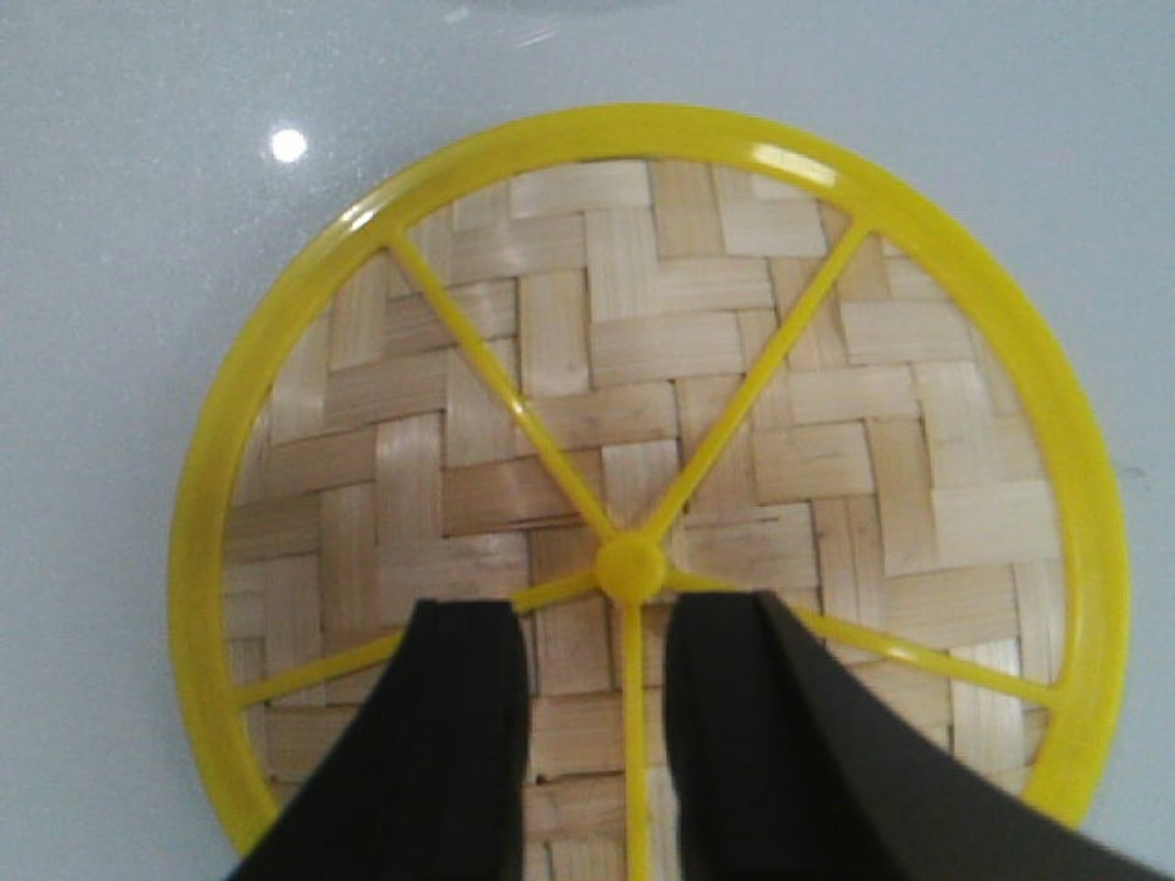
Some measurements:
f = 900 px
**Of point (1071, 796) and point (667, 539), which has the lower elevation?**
Point (1071, 796).

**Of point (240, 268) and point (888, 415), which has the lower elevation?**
Point (240, 268).

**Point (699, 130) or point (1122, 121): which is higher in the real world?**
Point (699, 130).

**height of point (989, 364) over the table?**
2.3 cm.

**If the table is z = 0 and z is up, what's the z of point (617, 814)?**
3.5 cm.

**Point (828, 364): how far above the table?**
3.1 cm.

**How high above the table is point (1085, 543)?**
2.2 cm.

